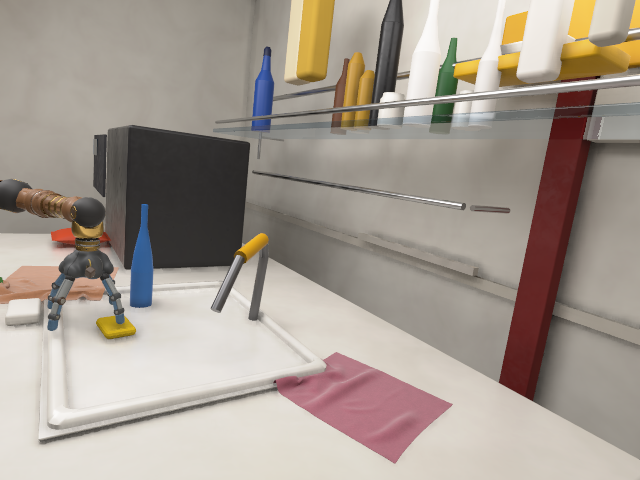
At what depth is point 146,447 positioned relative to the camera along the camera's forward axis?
0.73 meters

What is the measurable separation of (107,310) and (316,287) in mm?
861

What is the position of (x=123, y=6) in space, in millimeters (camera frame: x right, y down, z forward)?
(-1372, -1630, 2814)

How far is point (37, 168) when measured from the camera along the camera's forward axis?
8.981 ft

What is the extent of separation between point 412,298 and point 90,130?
98.92 inches

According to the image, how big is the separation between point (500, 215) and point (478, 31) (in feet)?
2.38

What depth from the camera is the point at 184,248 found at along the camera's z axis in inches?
73.77

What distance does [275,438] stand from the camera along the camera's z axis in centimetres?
79.1

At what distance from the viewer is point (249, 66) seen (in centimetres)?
337.8

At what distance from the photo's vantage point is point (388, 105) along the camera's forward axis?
49.48 inches

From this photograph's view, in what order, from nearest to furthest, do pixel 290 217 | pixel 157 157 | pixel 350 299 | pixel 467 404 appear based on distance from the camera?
1. pixel 467 404
2. pixel 157 157
3. pixel 350 299
4. pixel 290 217

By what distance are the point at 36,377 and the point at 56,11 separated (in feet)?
8.90

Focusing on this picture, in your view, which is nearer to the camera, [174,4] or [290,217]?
[290,217]

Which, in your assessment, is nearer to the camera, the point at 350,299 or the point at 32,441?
the point at 32,441

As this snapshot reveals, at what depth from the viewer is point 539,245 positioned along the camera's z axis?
1.29 m

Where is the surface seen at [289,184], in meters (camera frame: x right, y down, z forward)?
(-0.213, -0.387, 2.815)

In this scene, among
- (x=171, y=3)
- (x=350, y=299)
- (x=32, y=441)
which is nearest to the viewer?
(x=32, y=441)

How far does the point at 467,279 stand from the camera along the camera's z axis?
5.206 feet

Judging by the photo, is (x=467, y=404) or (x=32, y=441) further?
(x=467, y=404)

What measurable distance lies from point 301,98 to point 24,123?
1.83 metres

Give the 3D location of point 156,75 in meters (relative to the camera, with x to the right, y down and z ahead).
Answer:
(-1.222, -1.230, 3.014)

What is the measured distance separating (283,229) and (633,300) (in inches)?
82.70

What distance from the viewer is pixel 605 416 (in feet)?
3.97
